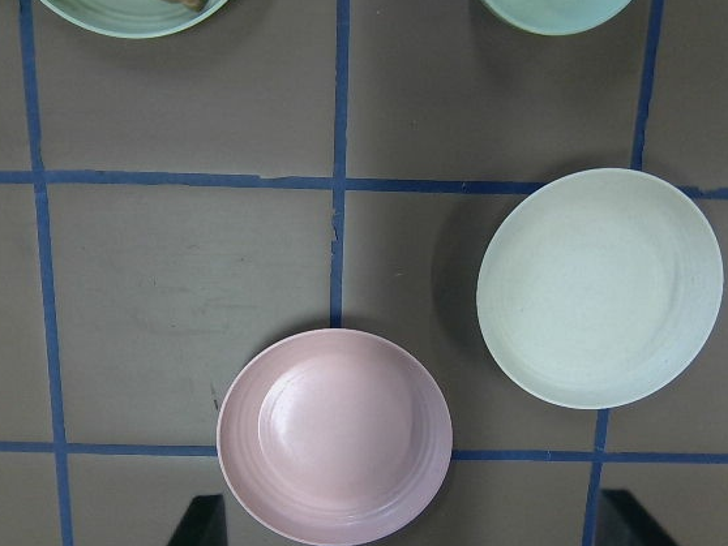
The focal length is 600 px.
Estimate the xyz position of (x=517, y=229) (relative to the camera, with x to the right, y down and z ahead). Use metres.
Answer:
(0.126, -0.035, 0.496)

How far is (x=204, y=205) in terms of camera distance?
19.66 inches

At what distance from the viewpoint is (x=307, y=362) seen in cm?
52.6

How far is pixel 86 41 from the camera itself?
1.551 feet

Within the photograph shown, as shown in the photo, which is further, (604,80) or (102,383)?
(102,383)

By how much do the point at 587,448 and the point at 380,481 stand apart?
7.56 inches

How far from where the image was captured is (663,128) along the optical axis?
494 millimetres

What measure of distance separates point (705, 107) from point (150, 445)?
55.3cm

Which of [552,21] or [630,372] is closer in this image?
[552,21]

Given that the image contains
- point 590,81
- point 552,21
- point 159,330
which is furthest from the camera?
point 159,330

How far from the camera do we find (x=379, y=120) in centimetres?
48.9

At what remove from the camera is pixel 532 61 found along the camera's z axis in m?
0.482

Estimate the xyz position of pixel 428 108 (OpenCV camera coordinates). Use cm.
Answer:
(5.2, -13.2, 48.8)

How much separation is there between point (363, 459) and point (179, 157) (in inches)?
12.11

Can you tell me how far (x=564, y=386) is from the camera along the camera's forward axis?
52.4 centimetres

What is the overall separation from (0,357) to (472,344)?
1.351 ft

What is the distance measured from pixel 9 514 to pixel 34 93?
0.379 meters

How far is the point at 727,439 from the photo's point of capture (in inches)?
21.63

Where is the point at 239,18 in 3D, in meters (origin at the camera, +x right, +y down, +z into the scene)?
(-0.097, -0.197, 0.472)

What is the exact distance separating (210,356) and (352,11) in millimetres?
308

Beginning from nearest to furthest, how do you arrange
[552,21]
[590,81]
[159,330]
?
1. [552,21]
2. [590,81]
3. [159,330]

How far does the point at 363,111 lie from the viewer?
0.487 m

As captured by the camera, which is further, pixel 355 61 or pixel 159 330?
pixel 159 330
